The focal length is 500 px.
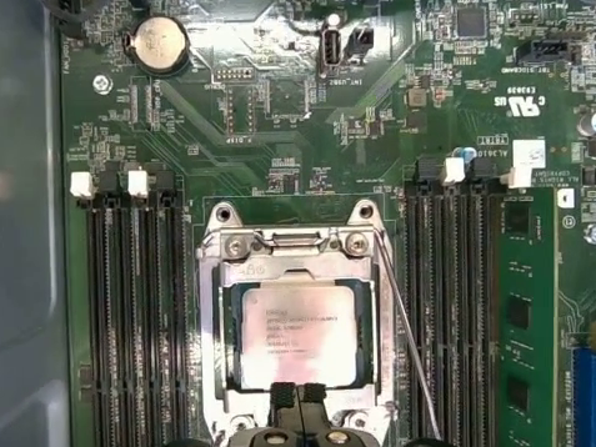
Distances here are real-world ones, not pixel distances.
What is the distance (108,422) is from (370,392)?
103 mm

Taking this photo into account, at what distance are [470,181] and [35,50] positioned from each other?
0.17 m

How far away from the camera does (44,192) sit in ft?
0.59

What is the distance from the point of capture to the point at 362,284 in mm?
194

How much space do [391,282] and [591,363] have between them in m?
0.08

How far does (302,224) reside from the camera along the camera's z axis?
196 mm

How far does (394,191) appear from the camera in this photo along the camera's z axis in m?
0.20

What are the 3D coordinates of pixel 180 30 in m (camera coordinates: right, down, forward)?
(-0.045, -0.074, 0.185)

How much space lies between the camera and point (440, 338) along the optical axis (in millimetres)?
199

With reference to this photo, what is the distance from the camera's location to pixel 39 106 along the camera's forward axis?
175mm

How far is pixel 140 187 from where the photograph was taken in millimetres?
174

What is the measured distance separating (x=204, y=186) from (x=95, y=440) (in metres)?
0.11

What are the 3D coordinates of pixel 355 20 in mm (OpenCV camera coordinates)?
(23, -80, 195)

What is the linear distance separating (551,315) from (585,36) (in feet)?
0.37

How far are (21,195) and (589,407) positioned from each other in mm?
224

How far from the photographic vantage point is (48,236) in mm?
181

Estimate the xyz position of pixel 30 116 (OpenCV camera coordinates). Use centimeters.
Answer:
(-9.5, -3.8, 16.9)

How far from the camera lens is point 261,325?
0.617 ft
